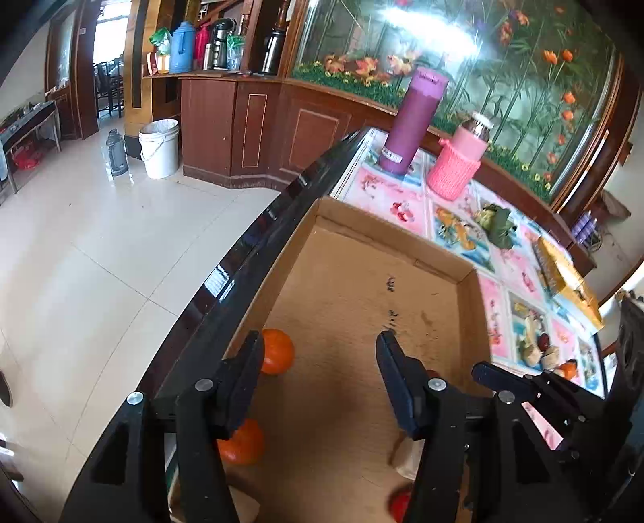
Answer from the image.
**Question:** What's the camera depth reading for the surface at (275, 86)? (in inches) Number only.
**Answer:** 41.4

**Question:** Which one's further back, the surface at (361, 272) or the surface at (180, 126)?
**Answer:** surface at (180, 126)

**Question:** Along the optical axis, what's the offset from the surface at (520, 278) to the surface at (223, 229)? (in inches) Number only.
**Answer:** 35.7

